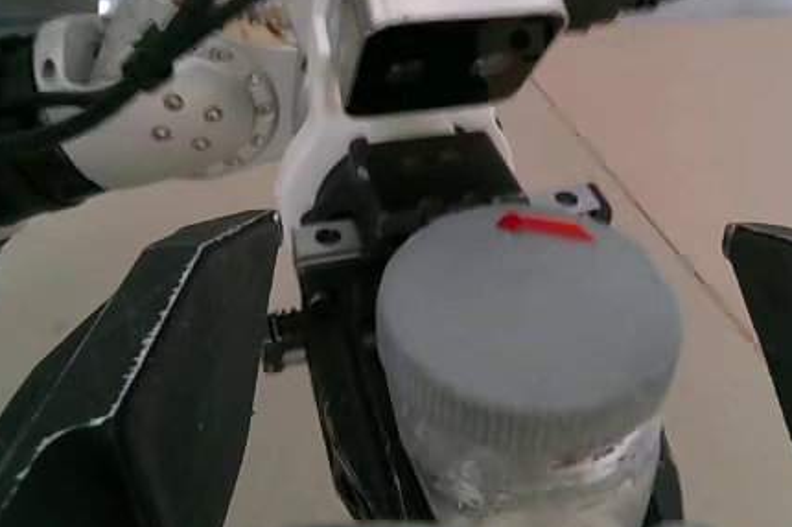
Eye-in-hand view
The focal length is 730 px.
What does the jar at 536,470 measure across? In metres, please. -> 0.041
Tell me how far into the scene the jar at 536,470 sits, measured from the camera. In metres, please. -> 0.098
